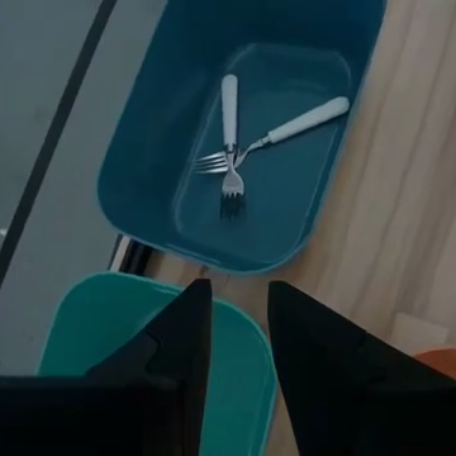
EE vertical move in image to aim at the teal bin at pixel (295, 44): Up
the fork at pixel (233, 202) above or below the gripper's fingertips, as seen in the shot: Above
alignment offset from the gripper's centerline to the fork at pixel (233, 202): Right 0.6 inches and down 2.4 inches
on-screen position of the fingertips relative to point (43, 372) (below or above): Above
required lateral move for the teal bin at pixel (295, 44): Right
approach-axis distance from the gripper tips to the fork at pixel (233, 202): 12.5 inches
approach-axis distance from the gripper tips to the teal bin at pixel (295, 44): 15.0 inches
